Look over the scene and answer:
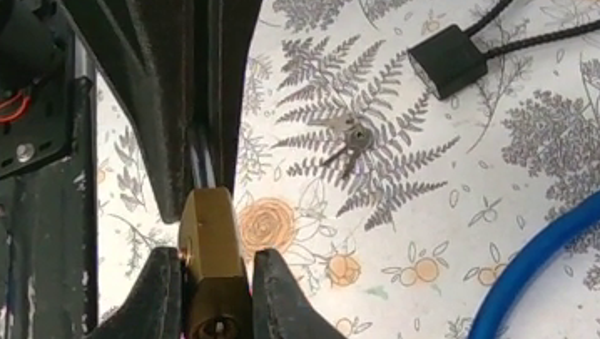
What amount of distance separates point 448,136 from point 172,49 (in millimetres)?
270

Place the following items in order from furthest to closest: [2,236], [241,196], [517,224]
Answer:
[2,236], [241,196], [517,224]

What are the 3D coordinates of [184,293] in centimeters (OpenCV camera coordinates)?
(-2.0, 2.2, 12.5)

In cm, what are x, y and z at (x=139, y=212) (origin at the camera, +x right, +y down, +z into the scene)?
(-10.4, 2.8, 45.9)

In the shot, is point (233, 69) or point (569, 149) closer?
point (233, 69)

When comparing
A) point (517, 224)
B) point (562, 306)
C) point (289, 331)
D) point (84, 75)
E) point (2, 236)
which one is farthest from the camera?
point (84, 75)

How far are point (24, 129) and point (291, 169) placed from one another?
0.229 meters

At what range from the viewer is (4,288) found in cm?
46.6

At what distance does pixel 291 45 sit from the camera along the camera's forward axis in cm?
48.1

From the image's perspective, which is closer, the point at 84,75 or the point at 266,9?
the point at 266,9

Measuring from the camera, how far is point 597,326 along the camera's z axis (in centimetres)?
33.1

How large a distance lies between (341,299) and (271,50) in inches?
7.31

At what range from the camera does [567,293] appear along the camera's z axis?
34.2 cm

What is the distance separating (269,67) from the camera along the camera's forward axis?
1.571 ft

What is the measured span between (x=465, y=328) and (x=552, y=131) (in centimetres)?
11.2

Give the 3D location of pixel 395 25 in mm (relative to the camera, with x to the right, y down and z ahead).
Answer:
(57, -89, 457)

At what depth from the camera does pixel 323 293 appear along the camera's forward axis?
38.5 centimetres

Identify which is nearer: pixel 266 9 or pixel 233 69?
pixel 233 69

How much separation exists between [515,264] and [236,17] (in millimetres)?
231

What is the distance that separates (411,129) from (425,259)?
0.080 m

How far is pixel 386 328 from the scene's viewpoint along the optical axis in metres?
0.364

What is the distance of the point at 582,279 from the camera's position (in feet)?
1.124

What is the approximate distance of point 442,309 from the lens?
35.9 cm
